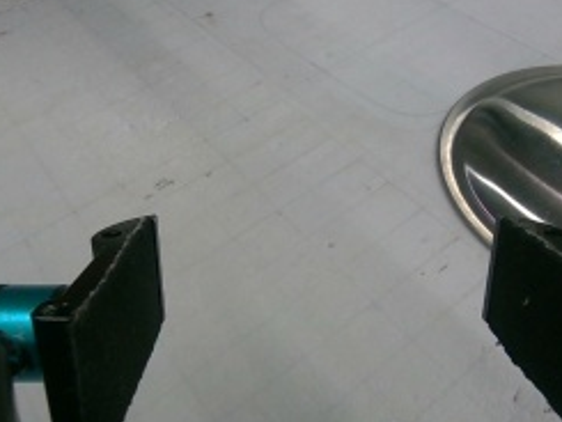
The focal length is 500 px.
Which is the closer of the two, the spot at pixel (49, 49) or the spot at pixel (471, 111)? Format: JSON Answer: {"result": "spot at pixel (471, 111)"}
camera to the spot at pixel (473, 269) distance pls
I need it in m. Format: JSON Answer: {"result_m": 0.191}
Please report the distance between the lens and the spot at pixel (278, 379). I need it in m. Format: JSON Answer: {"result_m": 0.168}
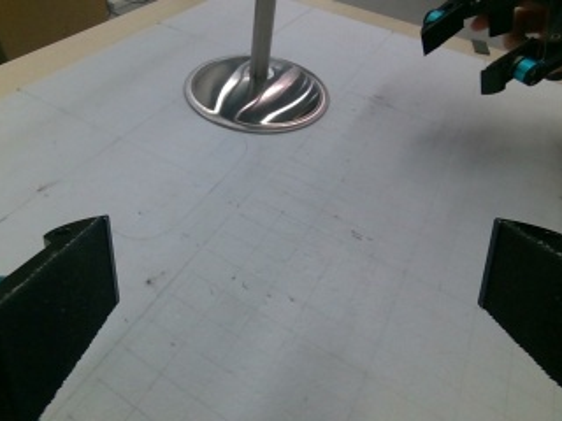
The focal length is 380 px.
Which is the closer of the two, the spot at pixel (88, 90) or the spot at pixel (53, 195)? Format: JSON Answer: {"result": "spot at pixel (53, 195)"}
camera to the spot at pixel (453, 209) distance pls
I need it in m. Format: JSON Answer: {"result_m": 0.316}
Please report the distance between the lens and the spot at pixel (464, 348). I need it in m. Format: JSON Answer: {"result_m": 0.232}
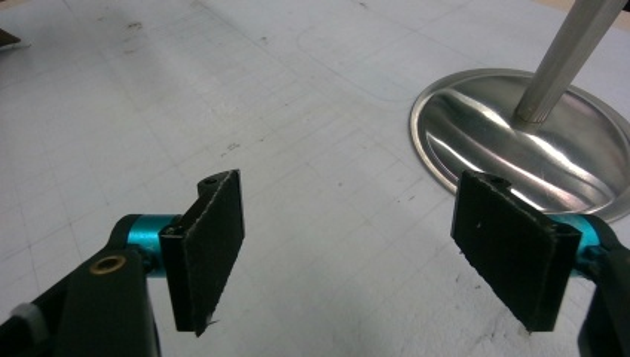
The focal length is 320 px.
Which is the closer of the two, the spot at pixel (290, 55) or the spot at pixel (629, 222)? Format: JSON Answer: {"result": "spot at pixel (629, 222)"}
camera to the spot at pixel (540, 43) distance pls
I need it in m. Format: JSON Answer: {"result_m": 0.279}
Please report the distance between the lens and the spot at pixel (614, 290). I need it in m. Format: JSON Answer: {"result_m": 0.057}
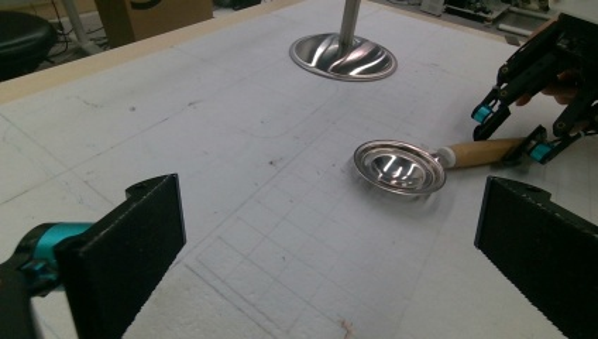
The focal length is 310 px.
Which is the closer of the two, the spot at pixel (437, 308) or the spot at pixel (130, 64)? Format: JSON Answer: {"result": "spot at pixel (437, 308)"}
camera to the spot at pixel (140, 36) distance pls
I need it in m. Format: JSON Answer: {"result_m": 1.458}
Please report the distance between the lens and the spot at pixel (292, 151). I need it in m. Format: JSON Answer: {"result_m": 0.269}
